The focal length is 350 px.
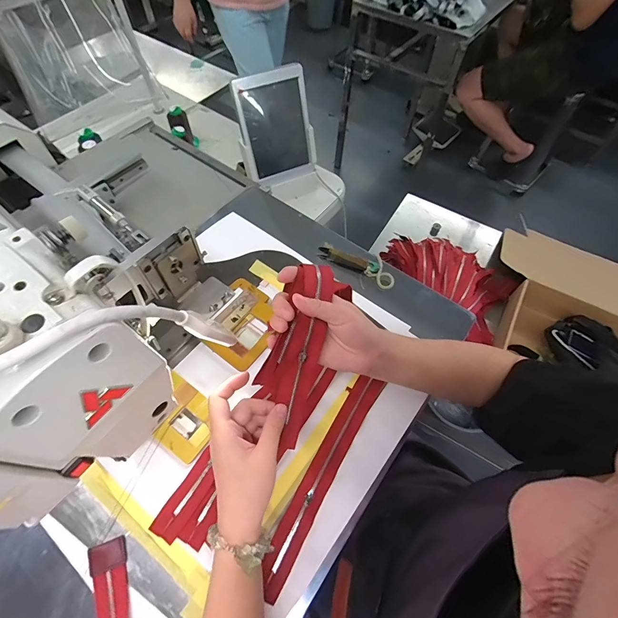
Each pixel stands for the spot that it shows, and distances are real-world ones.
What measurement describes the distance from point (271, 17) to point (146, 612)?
197.0 centimetres

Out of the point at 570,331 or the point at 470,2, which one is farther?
the point at 470,2

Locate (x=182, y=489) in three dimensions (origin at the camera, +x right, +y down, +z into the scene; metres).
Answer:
(-0.145, 0.205, 0.394)

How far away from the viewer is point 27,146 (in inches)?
24.33

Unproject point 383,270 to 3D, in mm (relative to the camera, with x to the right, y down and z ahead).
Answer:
(121, -62, 556)

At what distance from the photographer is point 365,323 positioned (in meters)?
0.35

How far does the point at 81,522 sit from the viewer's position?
375mm

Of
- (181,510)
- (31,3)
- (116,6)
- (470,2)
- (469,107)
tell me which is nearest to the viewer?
(181,510)

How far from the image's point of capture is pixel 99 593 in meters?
0.34

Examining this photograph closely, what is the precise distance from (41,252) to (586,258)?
120.2cm

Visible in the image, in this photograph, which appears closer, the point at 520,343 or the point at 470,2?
the point at 520,343

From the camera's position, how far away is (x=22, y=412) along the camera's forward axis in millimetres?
201

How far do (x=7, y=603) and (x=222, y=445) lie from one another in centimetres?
28.1

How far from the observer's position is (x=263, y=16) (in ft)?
4.89

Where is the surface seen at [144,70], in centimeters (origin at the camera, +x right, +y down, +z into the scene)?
(-42.1, -61.3, 88.7)

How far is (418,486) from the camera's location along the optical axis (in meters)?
0.51

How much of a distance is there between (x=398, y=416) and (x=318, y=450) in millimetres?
110

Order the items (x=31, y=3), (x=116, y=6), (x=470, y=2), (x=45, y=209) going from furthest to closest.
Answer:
(x=470, y=2) > (x=116, y=6) > (x=31, y=3) > (x=45, y=209)

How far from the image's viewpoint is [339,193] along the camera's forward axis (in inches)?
32.80

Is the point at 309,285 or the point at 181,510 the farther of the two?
the point at 181,510

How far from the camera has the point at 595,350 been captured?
0.73 meters

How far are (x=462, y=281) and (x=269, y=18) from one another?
1499mm

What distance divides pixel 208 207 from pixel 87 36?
1.693 ft
